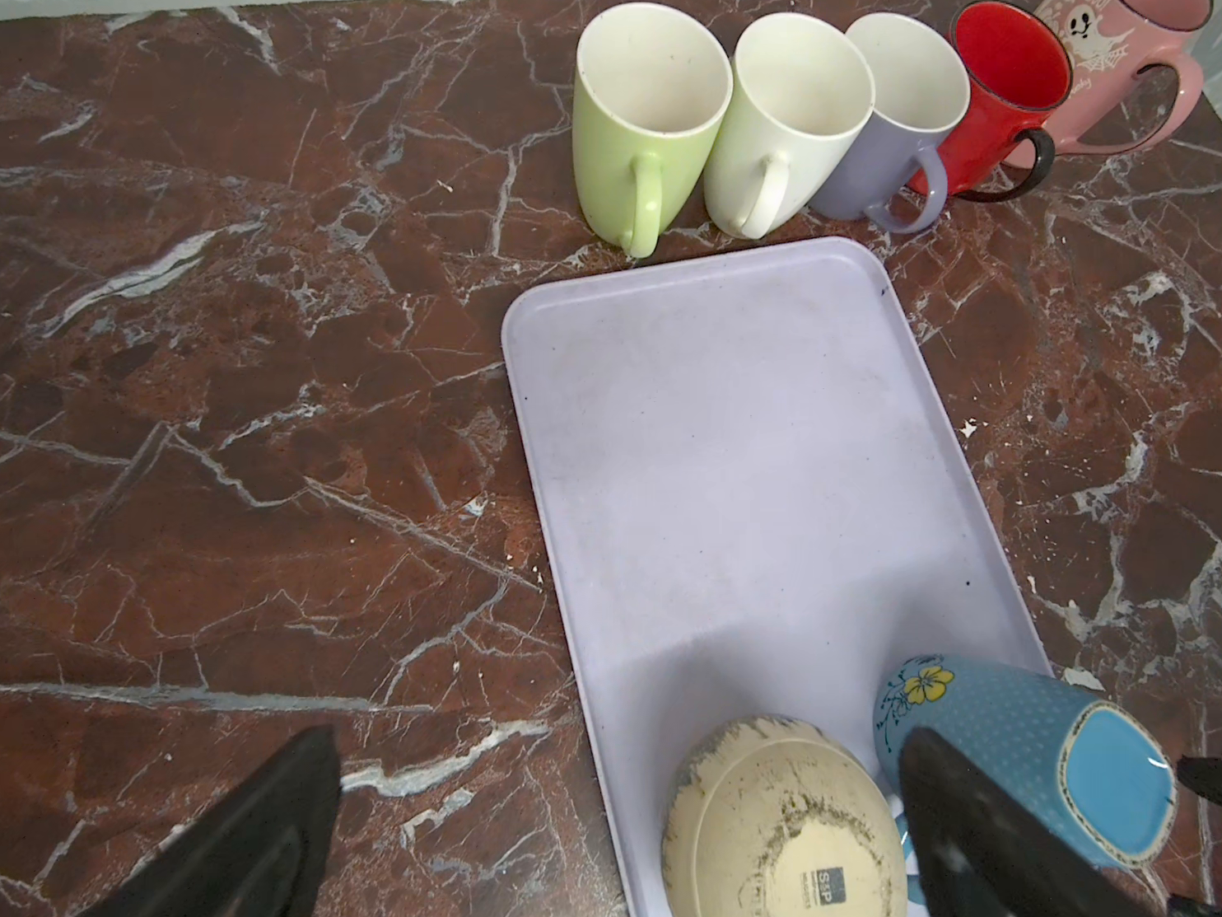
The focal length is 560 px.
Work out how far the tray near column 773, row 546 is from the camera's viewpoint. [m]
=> It's about 0.332 m away.
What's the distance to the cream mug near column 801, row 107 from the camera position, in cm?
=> Depth: 35.1 cm.
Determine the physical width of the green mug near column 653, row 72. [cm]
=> About 7.4 cm.
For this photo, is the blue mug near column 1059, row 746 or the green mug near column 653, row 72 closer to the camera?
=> The blue mug.
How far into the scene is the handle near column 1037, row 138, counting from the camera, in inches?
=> The camera is 14.0 in from the handle near column 1037, row 138.
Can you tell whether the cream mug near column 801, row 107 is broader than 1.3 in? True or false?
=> true
